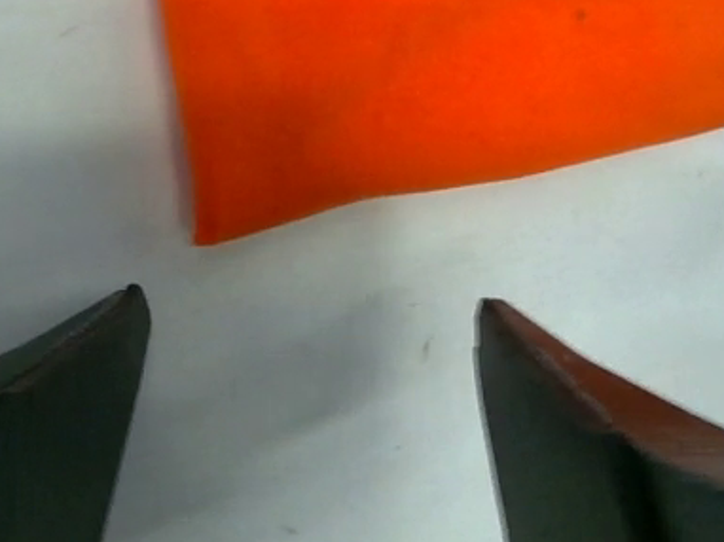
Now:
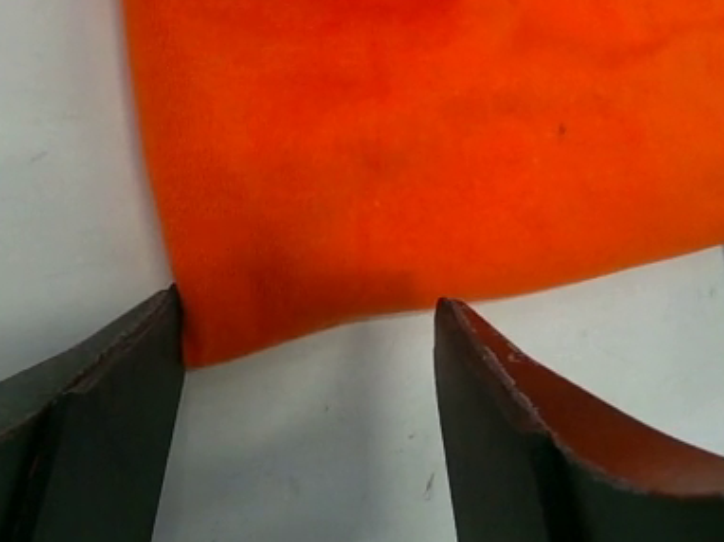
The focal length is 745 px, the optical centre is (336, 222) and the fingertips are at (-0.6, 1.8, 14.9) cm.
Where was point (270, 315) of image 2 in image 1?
[284, 196]
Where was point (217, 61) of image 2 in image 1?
out of view
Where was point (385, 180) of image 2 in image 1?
[404, 66]
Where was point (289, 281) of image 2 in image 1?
[303, 165]
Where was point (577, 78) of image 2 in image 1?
out of view
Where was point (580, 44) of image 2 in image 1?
out of view
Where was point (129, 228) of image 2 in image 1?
[151, 106]
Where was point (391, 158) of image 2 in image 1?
[411, 43]
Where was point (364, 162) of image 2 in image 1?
[385, 46]
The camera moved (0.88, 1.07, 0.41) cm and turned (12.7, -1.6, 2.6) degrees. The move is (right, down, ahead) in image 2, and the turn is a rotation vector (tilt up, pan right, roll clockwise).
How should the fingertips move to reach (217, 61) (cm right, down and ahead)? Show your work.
Same point in image 1: out of view, so can't triangulate
Depth by eye ≈ 16.0 cm
Right of the camera = (x - centre x) × depth / focal length = (217 - 336) × 16.0 / 745 = -2.6 cm
Down from the camera = (y - centre y) × depth / focal length = (61 - 222) × 16.0 / 745 = -3.5 cm
From the fingertips = (right, down, depth) - fingertips = (-2.6, -3.5, 16.0) - (-0.6, 1.8, 14.9) = (-2.0, -5.3, 1.1) cm
Between the fingers? no
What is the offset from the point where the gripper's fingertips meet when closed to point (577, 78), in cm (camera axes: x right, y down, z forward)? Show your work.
Same point in image 1: out of view, so can't triangulate
Depth by eye ≈ 22.2 cm
Right of the camera = (x - centre x) × depth / focal length = (577 - 336) × 22.2 / 745 = 7.2 cm
Down from the camera = (y - centre y) × depth / focal length = (78 - 222) × 22.2 / 745 = -4.3 cm
From the fingertips = (right, down, depth) - fingertips = (7.2, -4.3, 22.2) - (-0.6, 1.8, 14.9) = (7.8, -6.1, 7.3) cm
Between the fingers? no
